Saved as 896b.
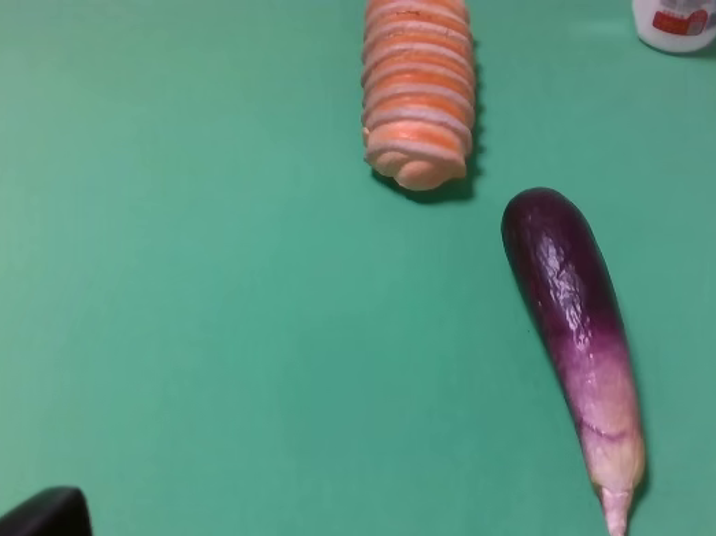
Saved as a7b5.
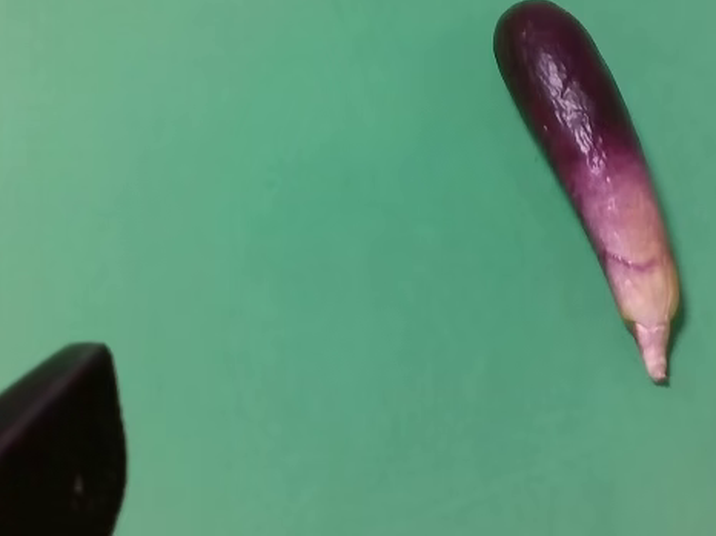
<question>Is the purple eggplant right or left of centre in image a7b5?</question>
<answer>right</answer>
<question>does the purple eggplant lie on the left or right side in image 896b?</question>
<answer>right</answer>
